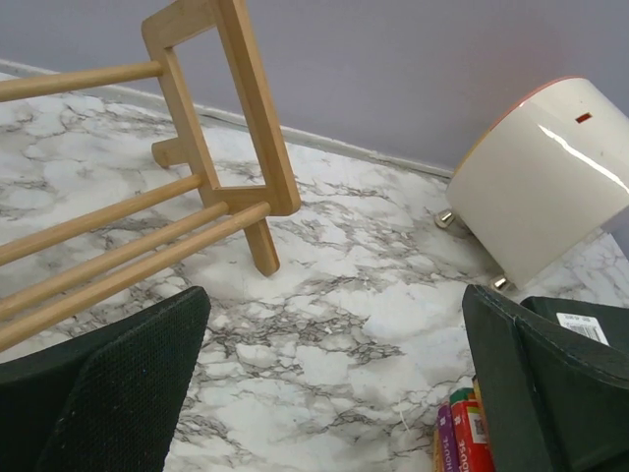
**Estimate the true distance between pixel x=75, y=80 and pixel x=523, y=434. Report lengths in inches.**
17.0 inches

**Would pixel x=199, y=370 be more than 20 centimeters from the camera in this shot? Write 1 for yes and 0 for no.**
1

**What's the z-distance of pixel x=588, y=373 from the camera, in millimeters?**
That's 69 millimeters.

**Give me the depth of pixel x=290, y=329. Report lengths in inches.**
About 17.5 inches from the camera.

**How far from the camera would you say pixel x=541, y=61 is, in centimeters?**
59.8 centimeters or so.

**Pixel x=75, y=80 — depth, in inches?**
15.4 inches.

